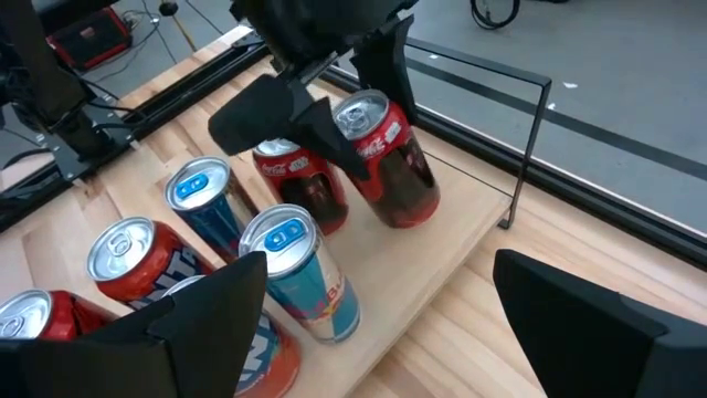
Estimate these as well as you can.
To align with the gripper, the red can at [401, 189] must be shifted in the image frame to the left.
The correct sideways move for the gripper to line up with the cola can at [301, 176] is to the left.
